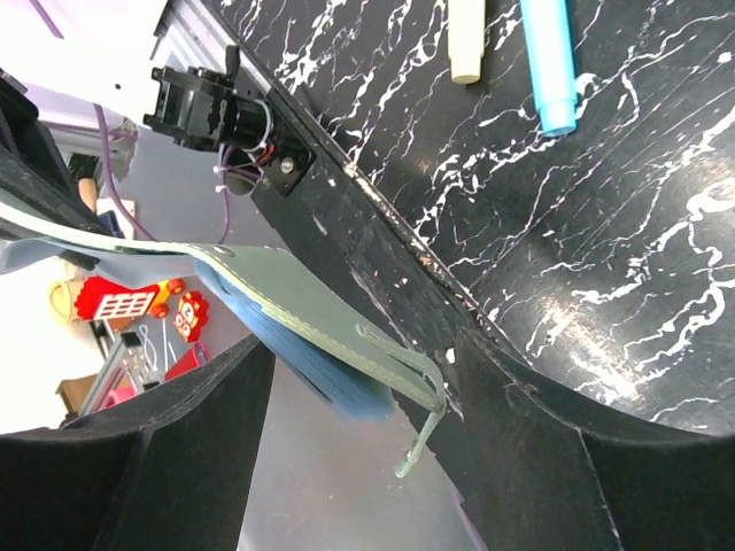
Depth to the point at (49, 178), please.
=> 17.9 cm.
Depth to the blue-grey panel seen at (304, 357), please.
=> 13.5 cm.
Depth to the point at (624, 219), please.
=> 35.0 cm.
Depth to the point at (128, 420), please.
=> 7.3 cm.
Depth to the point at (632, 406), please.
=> 35.0 cm.
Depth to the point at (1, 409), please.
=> 202.4 cm.
